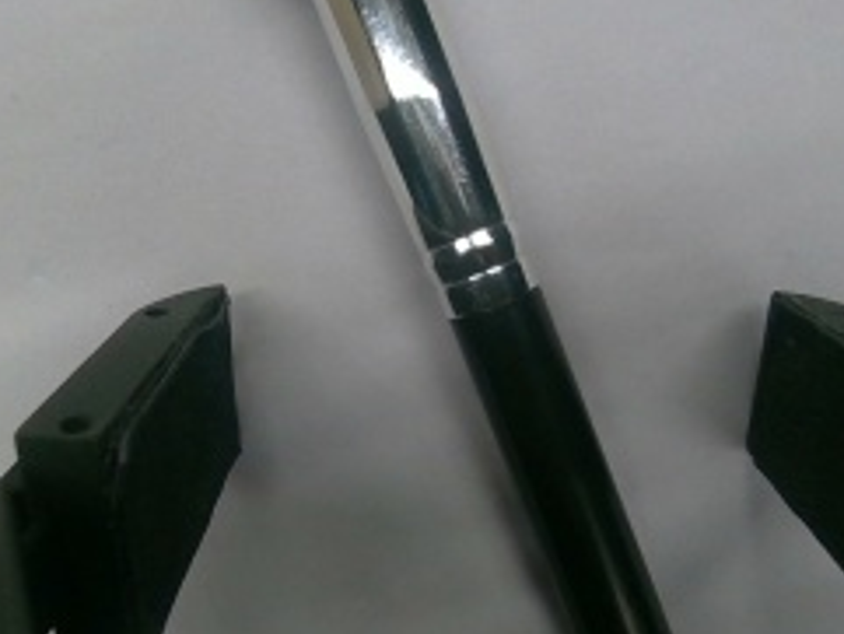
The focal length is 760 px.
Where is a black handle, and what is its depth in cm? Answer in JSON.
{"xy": [509, 341], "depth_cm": 9.3}
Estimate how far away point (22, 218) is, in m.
0.104
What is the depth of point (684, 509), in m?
0.106
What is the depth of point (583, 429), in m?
0.096
